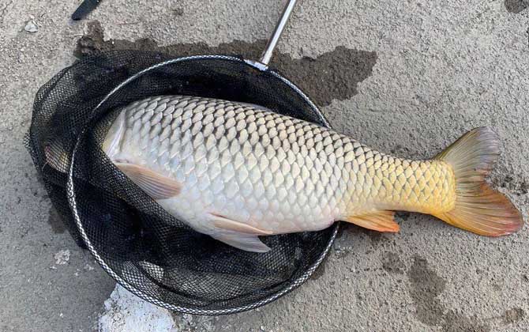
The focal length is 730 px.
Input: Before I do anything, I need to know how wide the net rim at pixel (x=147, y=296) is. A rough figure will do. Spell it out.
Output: Three hundred ninety millimetres
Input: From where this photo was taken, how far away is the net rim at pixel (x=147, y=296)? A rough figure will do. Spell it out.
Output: One thousand one hundred twenty-one millimetres
